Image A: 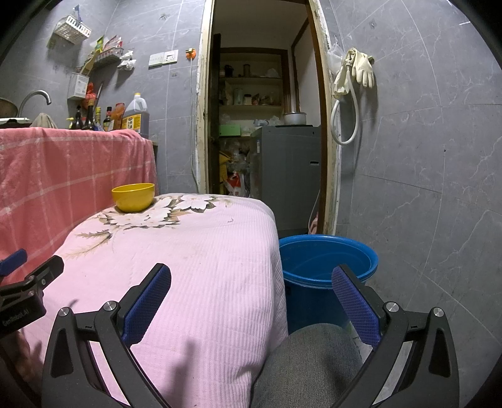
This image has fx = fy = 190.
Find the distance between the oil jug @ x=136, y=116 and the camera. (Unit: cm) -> 68.1 cm
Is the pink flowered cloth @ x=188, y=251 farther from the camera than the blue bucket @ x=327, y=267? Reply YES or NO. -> NO
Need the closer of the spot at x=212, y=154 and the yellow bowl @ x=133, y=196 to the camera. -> the yellow bowl @ x=133, y=196
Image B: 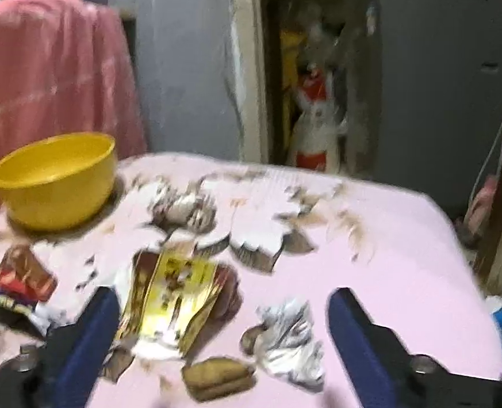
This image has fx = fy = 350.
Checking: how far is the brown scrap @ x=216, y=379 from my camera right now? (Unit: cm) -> 15.7 cm
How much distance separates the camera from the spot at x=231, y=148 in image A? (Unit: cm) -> 191.7 cm
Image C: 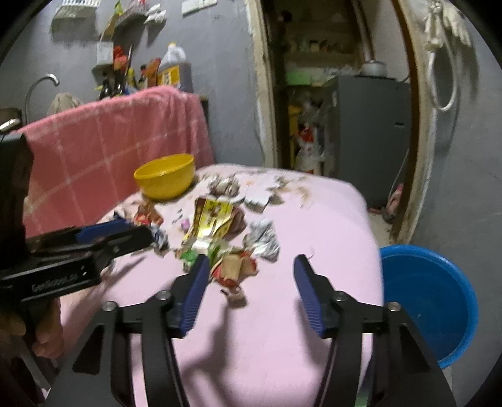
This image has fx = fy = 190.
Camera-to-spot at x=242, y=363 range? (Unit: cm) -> 10.6 cm
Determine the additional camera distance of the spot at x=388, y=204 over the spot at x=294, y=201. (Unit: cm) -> 71.1 cm
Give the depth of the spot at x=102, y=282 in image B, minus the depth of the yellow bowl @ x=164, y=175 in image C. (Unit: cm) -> -8.4 cm
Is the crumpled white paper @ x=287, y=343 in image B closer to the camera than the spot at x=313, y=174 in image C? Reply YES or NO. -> YES
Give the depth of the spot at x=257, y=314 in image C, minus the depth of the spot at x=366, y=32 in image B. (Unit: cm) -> -90.2 cm
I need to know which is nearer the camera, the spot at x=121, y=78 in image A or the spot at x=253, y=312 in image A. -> the spot at x=253, y=312 in image A
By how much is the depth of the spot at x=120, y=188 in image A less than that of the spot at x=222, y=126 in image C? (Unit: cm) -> 22.6 cm
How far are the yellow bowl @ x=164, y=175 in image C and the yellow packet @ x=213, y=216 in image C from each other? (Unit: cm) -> 15.7 cm
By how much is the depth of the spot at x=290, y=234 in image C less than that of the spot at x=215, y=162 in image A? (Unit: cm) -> 148.7 cm
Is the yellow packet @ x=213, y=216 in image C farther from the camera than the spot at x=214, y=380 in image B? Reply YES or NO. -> YES
